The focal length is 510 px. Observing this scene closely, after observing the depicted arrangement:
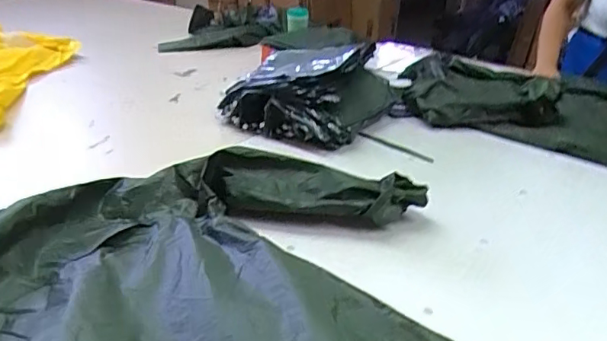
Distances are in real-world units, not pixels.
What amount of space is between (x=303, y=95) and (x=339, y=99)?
0.323 feet

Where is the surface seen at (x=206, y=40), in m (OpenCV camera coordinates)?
(-0.392, -0.524, 2.070)

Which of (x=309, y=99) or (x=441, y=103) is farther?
(x=441, y=103)

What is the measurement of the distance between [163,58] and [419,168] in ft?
3.907

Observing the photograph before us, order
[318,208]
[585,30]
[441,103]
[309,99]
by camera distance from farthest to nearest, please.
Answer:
1. [585,30]
2. [441,103]
3. [309,99]
4. [318,208]

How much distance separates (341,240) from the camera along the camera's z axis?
0.883 meters

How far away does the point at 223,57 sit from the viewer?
6.435ft

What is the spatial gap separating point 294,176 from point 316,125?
277mm

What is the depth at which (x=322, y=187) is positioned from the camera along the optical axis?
0.908 metres

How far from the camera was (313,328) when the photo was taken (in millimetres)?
611

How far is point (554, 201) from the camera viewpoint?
1.017 m

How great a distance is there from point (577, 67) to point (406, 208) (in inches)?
47.64

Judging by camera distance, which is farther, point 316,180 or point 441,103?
point 441,103

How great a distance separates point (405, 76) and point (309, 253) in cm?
103.8

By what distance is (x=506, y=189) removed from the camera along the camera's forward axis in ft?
3.425

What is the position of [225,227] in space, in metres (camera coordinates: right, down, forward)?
(-0.127, 0.093, 0.834)

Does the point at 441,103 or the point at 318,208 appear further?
the point at 441,103

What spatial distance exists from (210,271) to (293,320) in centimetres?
16.8

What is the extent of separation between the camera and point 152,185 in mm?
939

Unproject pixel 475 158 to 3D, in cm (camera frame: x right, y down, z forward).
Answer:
(39.5, -2.7, 118.1)

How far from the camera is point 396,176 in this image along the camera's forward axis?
34.56 inches

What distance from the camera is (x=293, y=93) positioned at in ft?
3.832

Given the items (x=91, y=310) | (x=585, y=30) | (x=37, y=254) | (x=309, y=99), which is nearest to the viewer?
(x=91, y=310)
